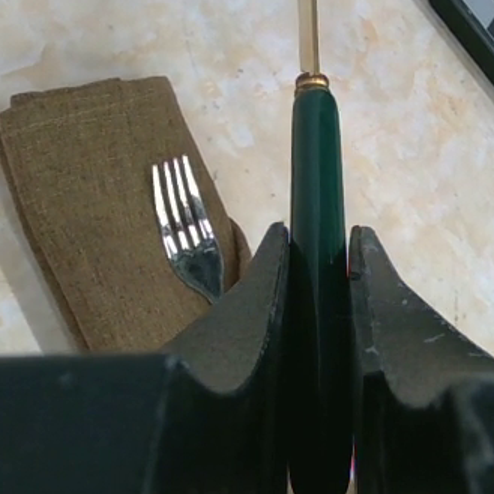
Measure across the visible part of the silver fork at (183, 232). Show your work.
Actual span ≈ 2.2 cm
Edge pixels: (163, 239), (210, 224)
Apparent span = √((210 − 163)² + (239 − 224)²) = 49 px
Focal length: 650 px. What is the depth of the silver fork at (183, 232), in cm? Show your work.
Depth = focal length × actual span ÷ apparent span = 650 × 2.2 ÷ 49 = 29.2 cm
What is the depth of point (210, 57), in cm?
33.7
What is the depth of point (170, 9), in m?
0.332
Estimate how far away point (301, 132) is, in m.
0.138
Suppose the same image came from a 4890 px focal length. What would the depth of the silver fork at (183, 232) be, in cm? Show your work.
Depth = focal length × actual span ÷ apparent span = 4890 × 2.2 ÷ 49 = 219.6 cm
